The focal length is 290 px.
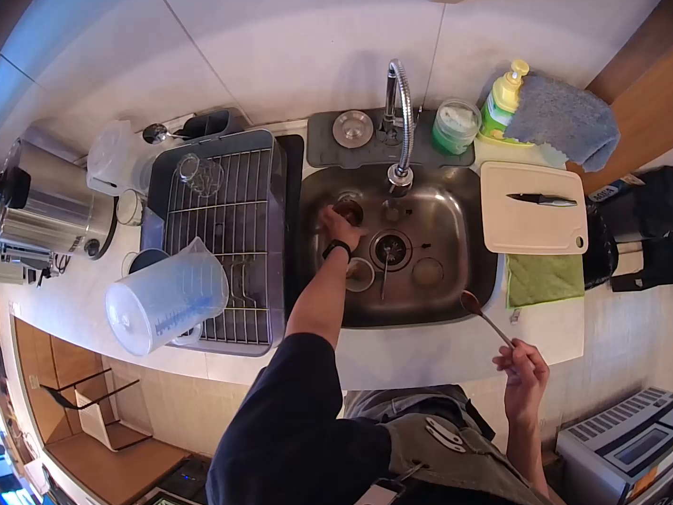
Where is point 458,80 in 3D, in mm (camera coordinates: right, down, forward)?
(232, -343, 466)

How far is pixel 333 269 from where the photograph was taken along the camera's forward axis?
21.55 inches

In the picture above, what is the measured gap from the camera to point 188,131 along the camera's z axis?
1.760 ft

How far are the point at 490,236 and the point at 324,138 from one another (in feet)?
1.36

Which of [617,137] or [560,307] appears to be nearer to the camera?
[617,137]

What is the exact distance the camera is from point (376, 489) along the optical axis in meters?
0.17

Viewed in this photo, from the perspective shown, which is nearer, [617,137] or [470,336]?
[617,137]

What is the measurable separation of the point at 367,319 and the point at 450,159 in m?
0.54

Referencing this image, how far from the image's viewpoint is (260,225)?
1.897 feet

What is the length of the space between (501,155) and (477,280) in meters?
0.34

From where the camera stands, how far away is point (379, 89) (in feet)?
1.72

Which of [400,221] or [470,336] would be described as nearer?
[470,336]

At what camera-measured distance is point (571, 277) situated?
50.1cm

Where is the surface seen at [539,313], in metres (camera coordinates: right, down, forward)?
(0.430, 0.136, 0.504)

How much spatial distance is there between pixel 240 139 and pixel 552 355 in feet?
2.85

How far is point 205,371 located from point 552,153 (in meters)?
1.00

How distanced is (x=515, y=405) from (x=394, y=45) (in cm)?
62.5

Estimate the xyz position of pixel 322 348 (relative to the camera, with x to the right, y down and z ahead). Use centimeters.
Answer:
(-2.1, 12.7, 37.3)

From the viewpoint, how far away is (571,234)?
1.658 ft

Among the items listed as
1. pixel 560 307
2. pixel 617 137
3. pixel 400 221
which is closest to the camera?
pixel 617 137

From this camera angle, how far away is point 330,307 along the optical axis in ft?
1.56

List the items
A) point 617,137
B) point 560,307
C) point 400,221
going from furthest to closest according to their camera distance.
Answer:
point 400,221, point 560,307, point 617,137

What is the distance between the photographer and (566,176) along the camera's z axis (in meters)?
0.51
